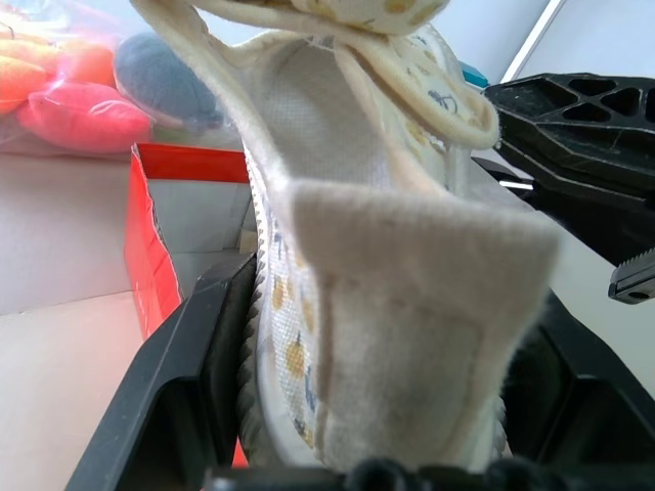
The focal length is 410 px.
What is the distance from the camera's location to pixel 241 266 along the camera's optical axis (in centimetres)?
8.2

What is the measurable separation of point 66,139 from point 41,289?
13.4 centimetres

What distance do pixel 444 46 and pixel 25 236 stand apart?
11.01 inches

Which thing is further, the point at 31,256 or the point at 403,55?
the point at 31,256

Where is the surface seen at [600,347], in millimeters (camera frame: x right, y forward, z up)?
(45, 66, -17)

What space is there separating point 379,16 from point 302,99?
1.9 centimetres

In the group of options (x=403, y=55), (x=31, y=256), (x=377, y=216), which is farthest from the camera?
(x=31, y=256)

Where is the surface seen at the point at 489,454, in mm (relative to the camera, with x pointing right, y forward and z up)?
(26, 64, -33)

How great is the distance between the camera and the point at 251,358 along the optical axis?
0.070m

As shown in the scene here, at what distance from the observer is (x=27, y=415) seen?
0.611 feet

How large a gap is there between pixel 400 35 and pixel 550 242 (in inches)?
1.88

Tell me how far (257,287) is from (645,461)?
0.068 meters

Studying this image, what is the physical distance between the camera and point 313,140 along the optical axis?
0.074 metres

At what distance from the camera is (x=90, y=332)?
0.749ft

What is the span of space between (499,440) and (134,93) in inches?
14.18

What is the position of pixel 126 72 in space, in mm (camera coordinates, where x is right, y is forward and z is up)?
(-166, 331, 145)

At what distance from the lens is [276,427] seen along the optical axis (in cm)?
6.3

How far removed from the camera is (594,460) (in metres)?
0.061

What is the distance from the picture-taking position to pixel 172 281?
168 millimetres

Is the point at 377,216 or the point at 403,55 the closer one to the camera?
the point at 377,216

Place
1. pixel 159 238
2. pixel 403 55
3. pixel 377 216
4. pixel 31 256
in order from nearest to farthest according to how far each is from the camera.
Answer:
pixel 377 216, pixel 403 55, pixel 159 238, pixel 31 256

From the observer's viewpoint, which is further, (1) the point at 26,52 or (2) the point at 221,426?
(1) the point at 26,52

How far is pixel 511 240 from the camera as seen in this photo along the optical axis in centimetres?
5.4
